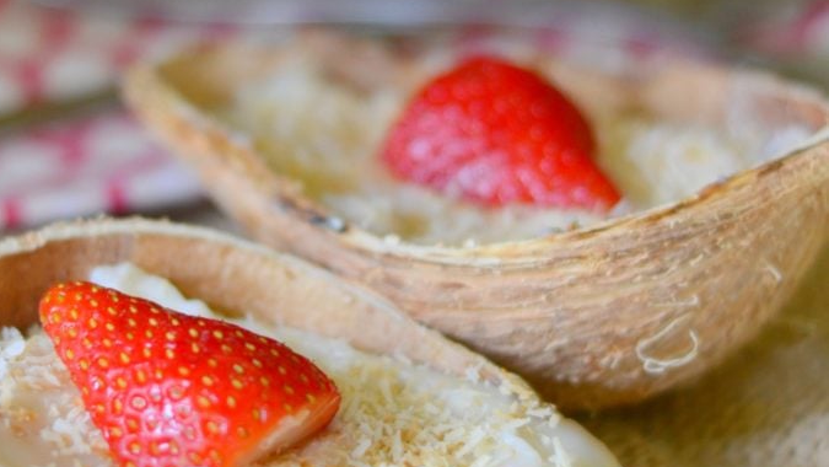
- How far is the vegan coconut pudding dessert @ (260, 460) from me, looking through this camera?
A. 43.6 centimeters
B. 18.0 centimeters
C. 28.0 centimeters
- C
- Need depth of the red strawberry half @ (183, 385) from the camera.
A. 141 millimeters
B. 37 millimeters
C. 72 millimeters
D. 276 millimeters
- D
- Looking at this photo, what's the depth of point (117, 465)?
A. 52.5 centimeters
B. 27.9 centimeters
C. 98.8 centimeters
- B
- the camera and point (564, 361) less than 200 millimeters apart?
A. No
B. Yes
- A
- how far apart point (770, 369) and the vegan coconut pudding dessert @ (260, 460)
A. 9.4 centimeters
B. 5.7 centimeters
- A
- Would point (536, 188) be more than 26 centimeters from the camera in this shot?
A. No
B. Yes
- B
